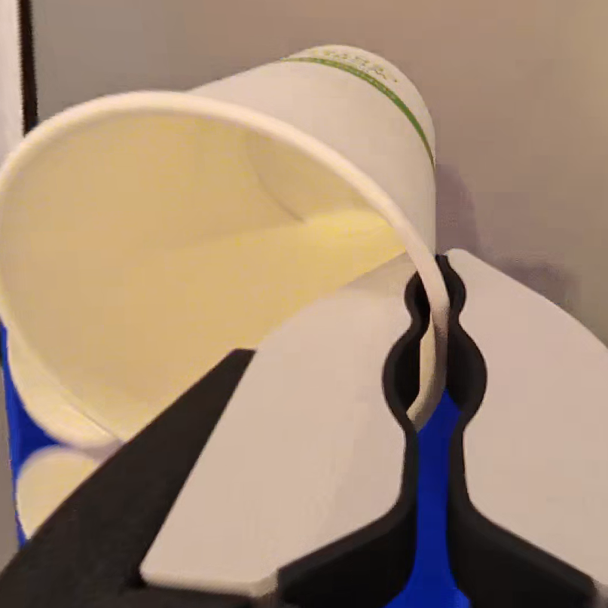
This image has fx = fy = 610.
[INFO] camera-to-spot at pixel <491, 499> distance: 0.069 metres
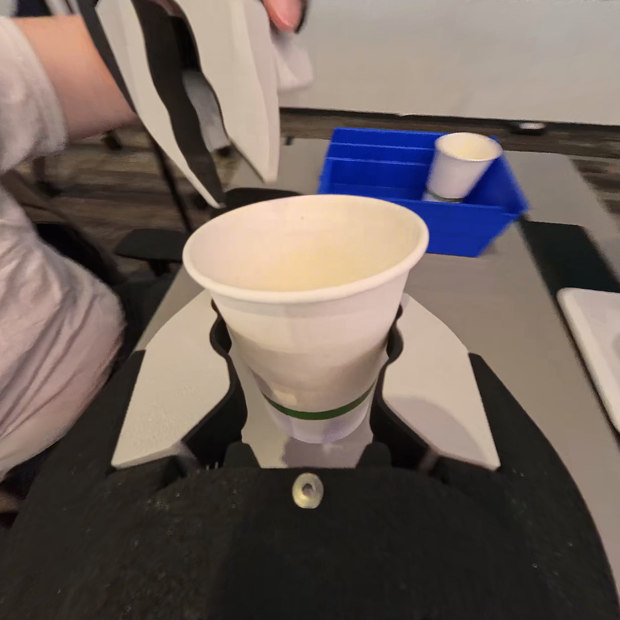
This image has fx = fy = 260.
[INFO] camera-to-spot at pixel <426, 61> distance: 2.105 metres
